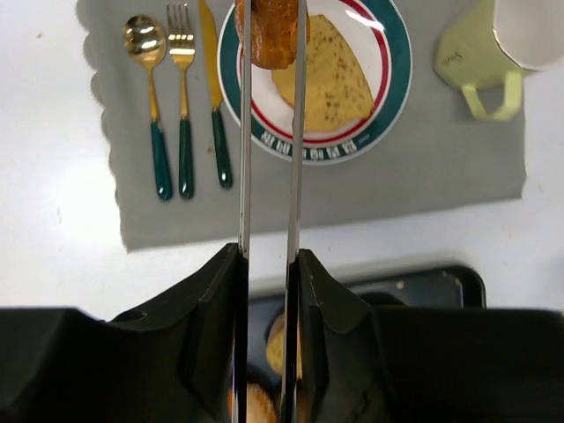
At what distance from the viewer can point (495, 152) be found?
0.394m

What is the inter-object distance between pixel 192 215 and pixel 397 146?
0.238 metres

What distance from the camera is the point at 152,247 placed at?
0.374m

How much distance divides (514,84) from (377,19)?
14.9cm

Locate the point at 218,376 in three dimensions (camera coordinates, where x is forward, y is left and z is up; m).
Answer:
(0.104, 0.019, -0.049)

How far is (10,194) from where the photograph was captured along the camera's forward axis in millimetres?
358

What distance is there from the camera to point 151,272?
0.383 meters

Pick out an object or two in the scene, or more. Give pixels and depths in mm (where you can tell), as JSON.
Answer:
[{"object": "plate", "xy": [394, 92], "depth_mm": 365}, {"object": "bread", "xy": [274, 33]}, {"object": "slice", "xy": [329, 77], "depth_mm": 343}]

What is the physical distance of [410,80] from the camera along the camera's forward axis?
1.178 feet

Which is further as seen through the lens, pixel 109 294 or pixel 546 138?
pixel 546 138

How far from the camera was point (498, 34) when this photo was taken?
0.902 ft

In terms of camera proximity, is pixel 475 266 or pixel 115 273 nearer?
pixel 115 273

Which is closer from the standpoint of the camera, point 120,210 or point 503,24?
point 503,24

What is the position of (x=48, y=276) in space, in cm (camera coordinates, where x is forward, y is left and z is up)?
(37.2, 25.3, -6.7)

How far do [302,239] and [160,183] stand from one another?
0.165m

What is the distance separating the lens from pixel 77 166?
1.183 ft

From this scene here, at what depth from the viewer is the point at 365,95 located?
348 mm

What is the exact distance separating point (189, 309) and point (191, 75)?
1.088 ft
